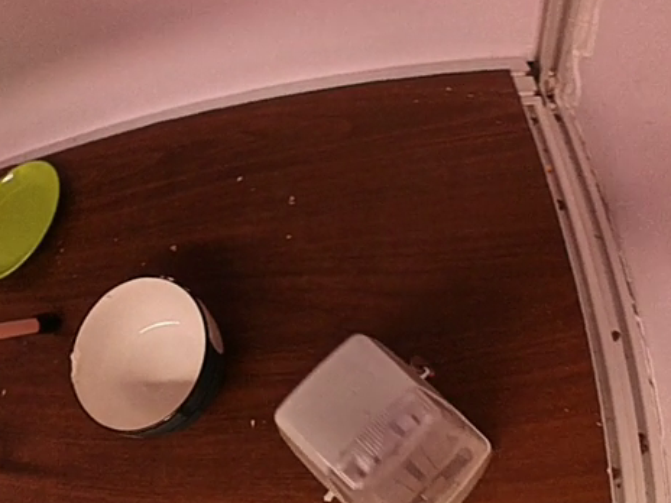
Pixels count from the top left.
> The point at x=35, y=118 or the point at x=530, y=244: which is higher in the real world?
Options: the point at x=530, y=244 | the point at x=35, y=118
the point at x=35, y=118
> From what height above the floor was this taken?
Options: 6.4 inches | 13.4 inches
13.4 inches
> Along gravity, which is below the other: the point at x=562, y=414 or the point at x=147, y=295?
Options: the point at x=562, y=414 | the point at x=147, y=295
the point at x=562, y=414
